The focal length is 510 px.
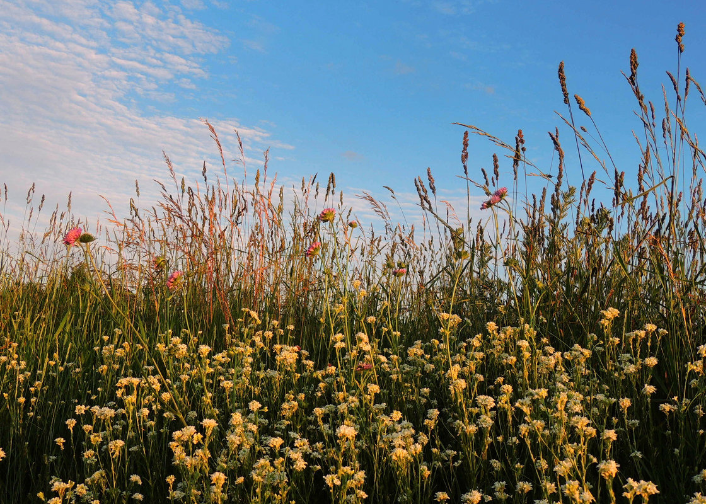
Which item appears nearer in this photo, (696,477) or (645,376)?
(696,477)

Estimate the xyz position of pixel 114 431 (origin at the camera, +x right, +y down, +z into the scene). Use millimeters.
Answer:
(-1121, 845, 2381)

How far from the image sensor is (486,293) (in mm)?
3613

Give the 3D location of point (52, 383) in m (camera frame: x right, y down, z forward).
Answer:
(-1.83, 0.80, 3.08)

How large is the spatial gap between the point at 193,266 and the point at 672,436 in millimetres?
3290

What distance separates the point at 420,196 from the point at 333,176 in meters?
0.81

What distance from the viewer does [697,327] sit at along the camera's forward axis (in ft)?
9.28

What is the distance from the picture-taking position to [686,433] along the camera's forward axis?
2047 mm

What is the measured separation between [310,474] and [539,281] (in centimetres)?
161

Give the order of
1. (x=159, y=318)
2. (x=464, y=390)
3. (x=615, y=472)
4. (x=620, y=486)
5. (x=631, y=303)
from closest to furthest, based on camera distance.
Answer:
(x=615, y=472)
(x=620, y=486)
(x=464, y=390)
(x=631, y=303)
(x=159, y=318)

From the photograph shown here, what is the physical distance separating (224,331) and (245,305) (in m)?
0.37

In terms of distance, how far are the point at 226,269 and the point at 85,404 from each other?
4.80 ft

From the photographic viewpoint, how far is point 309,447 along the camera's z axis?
199 centimetres

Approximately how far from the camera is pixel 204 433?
251 cm

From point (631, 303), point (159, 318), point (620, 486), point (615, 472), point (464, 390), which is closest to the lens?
point (615, 472)

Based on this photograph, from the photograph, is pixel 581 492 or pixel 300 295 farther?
pixel 300 295

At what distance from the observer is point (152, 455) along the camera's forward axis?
229cm

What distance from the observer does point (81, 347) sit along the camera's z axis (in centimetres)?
340

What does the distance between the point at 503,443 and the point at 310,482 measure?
0.87 metres

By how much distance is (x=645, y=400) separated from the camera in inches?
85.7

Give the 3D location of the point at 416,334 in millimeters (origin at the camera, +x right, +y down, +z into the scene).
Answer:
(450, 585, 3602)

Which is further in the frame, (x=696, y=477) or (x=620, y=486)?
(x=620, y=486)

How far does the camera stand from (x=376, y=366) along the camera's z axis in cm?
274
